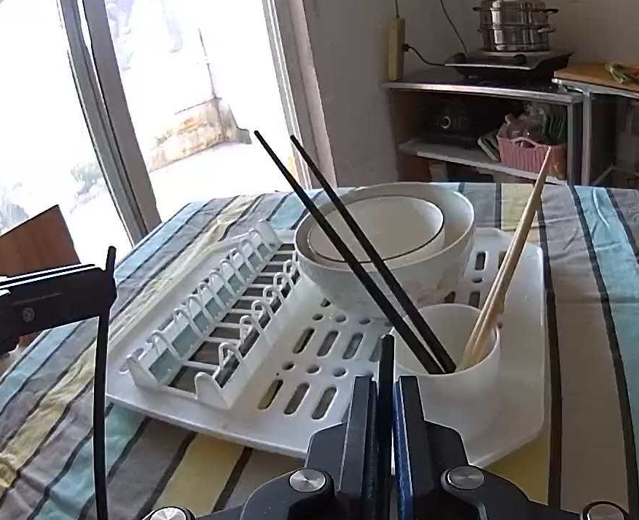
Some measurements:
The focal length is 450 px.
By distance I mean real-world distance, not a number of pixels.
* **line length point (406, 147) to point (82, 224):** 117 centimetres
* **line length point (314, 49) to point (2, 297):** 140 centimetres
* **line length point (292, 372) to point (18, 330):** 24 centimetres
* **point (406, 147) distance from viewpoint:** 165 centimetres
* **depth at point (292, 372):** 35 centimetres
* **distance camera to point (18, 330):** 13 centimetres
